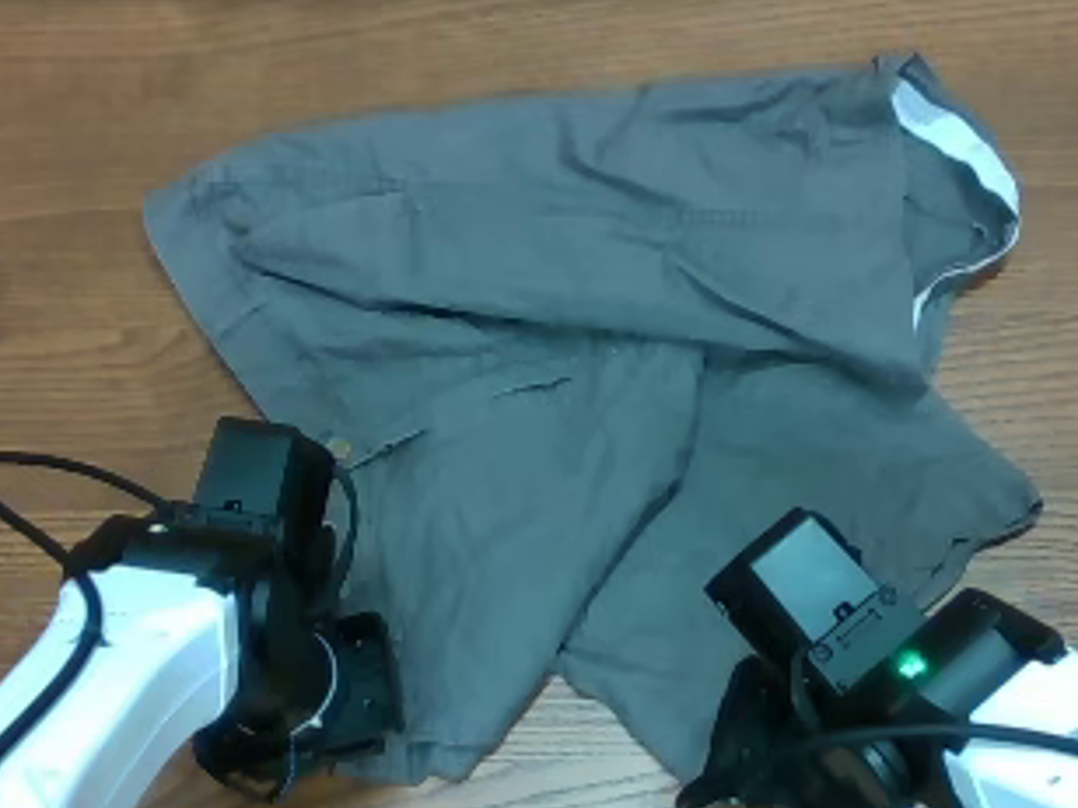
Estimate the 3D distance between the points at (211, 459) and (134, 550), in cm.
9.9
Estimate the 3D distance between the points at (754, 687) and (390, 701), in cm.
18.0
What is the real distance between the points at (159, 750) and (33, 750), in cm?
7.5
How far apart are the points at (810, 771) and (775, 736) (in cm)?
3.7
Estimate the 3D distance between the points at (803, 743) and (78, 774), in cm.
33.4
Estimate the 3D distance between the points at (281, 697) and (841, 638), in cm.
26.0
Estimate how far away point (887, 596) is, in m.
0.657
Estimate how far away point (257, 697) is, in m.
0.718
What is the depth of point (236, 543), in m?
0.640
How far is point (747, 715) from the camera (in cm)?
76.1
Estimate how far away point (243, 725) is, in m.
0.749
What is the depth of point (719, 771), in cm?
74.9
